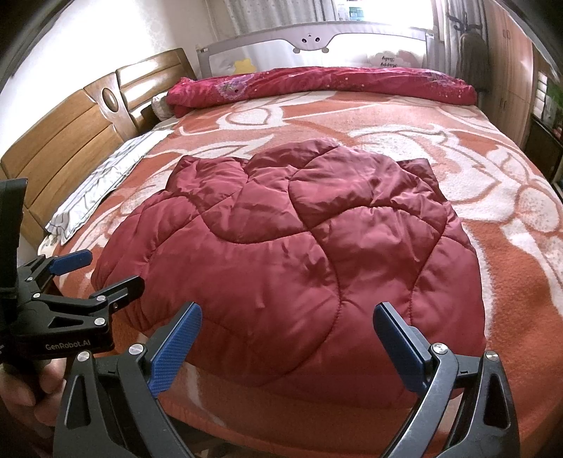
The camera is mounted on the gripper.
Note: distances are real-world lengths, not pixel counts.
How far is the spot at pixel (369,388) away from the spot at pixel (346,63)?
approx. 186.9 cm
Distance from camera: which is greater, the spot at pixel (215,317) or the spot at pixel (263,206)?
the spot at pixel (263,206)
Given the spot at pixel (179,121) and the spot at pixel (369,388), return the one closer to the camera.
the spot at pixel (369,388)
